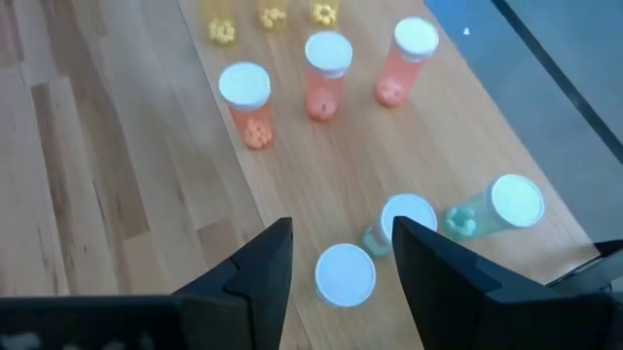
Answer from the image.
Question: I'm trying to tell which is farther from the camera, the surface at (x=586, y=164) or the surface at (x=467, y=122).
Answer: the surface at (x=586, y=164)

Question: Which is further into the scene, the surface at (x=550, y=87) or the surface at (x=596, y=253)?
Answer: the surface at (x=550, y=87)

Question: The surface at (x=183, y=215) or the surface at (x=458, y=153): which one is farther away from the camera?
Answer: the surface at (x=183, y=215)

Question: From where this photo was taken, how far away is the surface at (x=55, y=256)?
Answer: 0.322m

Question: How far does the surface at (x=458, y=153) sit from the surface at (x=183, y=215)?
Answer: 0.282m

Question: I'd like to know the distance between the surface at (x=467, y=122) and the surface at (x=586, y=164).
Answer: 1.525m

